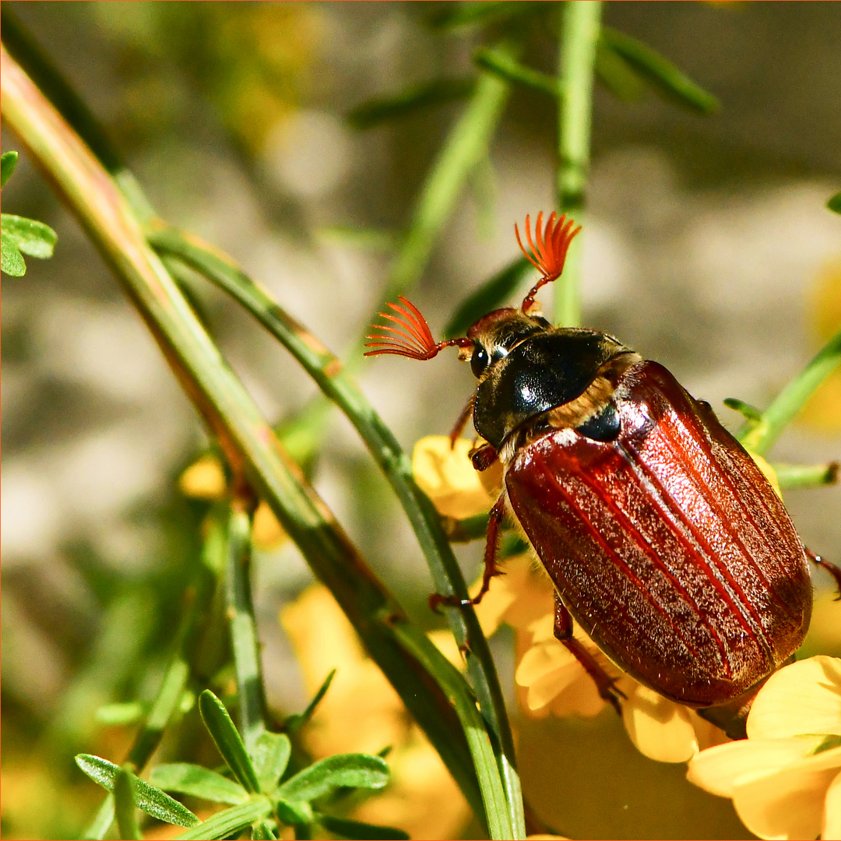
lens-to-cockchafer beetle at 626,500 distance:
0.08m
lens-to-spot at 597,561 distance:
0.08m
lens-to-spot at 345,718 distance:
0.10m
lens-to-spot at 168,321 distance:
0.07m
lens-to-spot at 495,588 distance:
0.08m
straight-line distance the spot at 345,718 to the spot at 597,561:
0.03m
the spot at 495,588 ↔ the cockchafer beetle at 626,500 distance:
0.01m
